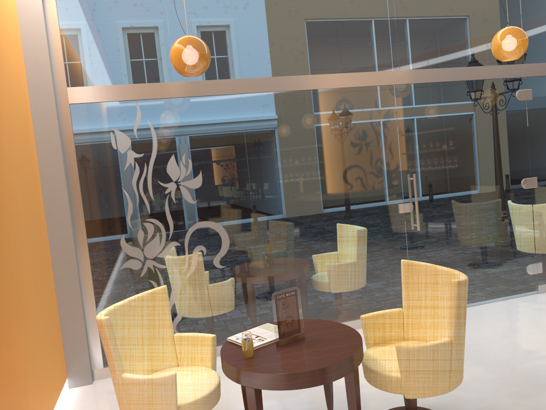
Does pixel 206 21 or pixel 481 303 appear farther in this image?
pixel 481 303

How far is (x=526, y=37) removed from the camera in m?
4.05

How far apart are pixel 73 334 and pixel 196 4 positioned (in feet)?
10.5

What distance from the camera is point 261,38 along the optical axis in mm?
4565

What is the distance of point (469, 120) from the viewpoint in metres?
5.18

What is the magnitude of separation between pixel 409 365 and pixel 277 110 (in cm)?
277

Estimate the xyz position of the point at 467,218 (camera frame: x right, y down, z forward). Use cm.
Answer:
(215, 14, 523)

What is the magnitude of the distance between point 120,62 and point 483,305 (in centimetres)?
456

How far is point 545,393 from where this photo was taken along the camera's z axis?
10.9 feet

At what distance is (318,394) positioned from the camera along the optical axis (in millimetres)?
3628

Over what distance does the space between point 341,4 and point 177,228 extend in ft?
9.06

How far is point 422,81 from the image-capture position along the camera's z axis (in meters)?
5.01

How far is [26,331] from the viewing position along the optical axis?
10.3 feet

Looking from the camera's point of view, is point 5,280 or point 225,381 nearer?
point 5,280

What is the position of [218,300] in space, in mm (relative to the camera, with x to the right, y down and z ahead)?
(-524, 927, 4581)

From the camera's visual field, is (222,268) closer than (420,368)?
No

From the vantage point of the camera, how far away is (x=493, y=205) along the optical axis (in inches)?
209

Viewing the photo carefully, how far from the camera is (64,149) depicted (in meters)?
4.16

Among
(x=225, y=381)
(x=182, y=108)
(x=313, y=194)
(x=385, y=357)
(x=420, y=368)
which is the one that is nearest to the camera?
(x=420, y=368)

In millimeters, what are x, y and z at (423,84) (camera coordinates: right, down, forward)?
(1600, -1283, 5023)

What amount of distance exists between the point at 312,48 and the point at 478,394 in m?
3.37

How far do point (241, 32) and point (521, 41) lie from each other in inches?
97.6

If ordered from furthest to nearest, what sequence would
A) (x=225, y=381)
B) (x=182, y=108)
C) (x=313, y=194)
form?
(x=313, y=194), (x=182, y=108), (x=225, y=381)
